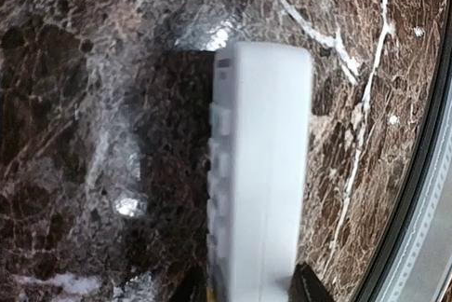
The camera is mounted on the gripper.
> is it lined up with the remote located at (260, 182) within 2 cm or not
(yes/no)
No
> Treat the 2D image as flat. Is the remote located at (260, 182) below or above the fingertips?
Above
